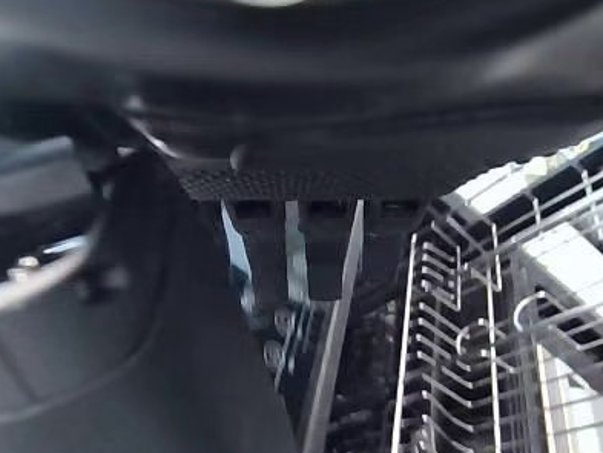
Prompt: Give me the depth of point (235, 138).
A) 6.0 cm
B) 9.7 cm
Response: A

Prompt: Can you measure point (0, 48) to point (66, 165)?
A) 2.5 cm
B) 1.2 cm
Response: B

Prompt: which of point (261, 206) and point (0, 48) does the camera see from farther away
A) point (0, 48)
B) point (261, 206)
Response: B

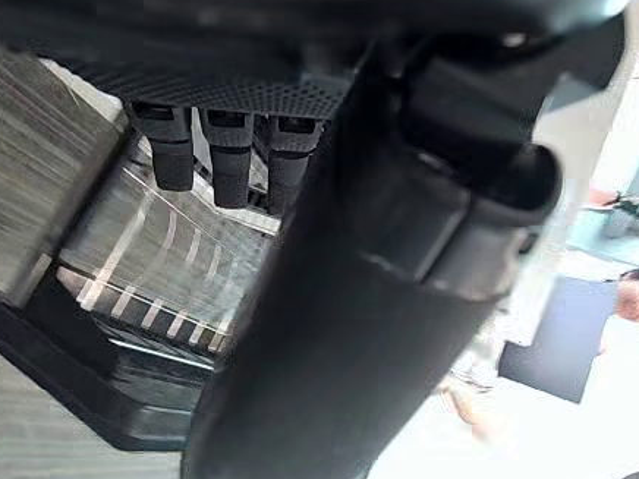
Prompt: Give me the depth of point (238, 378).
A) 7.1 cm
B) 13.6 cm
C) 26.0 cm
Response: A

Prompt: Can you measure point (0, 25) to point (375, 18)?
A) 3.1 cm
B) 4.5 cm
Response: B

